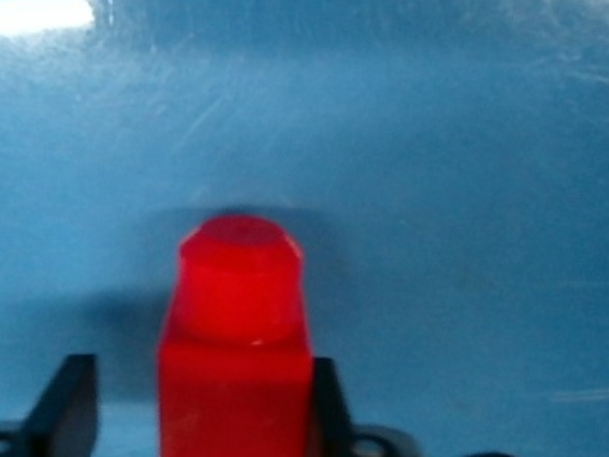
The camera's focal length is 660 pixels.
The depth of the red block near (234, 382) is 13 cm.
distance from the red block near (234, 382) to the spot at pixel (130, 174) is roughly 5 cm
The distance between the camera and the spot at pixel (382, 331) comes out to 17 cm.
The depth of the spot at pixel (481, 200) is 16 cm.
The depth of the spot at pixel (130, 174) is 15 cm.
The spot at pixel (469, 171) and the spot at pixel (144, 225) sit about 8 cm from each other.
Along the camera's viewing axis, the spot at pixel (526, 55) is 15 cm out.
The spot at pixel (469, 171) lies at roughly 15 cm from the camera.
